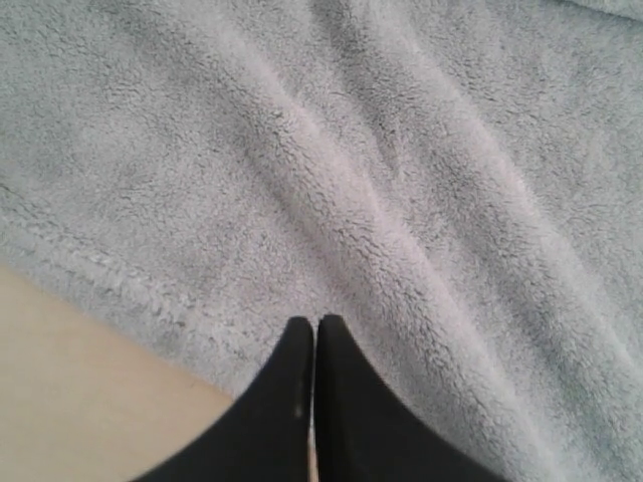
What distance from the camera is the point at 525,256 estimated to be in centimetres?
18.6

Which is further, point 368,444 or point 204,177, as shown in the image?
point 204,177

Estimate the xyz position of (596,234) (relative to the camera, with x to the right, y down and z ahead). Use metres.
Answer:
(0.105, 0.005, 0.190)

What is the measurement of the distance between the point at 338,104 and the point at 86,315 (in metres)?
0.12

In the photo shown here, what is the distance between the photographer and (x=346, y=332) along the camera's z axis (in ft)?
0.35

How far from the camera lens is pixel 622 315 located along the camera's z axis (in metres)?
0.19

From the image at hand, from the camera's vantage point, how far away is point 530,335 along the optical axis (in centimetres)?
18.3

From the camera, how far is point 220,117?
0.632 ft

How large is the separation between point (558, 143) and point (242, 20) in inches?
5.24

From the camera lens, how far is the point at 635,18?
0.20m

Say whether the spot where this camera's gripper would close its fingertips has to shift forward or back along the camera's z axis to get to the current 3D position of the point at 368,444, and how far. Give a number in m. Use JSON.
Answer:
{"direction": "back", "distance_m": 0.053}

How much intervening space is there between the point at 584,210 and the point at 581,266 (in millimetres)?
22

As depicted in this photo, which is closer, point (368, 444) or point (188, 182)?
point (368, 444)

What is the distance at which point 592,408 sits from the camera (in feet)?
0.59

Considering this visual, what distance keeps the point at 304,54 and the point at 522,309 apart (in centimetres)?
12.8

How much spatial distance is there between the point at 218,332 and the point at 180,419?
32mm

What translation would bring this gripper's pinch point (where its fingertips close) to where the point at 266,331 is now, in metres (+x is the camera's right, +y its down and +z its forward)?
(-0.019, 0.009, 0.060)

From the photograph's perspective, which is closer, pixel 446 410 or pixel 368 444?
pixel 368 444

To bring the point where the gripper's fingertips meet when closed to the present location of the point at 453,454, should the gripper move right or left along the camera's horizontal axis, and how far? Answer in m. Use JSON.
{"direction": "right", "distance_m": 0.018}

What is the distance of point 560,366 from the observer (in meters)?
0.18

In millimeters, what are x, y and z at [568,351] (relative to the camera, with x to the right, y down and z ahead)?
(90, 48, 182)

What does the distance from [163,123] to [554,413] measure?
0.18 metres

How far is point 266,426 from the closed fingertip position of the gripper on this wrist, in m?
0.05

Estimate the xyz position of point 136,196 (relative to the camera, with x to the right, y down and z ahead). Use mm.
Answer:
(-69, -9, 188)

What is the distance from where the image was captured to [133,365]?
179mm
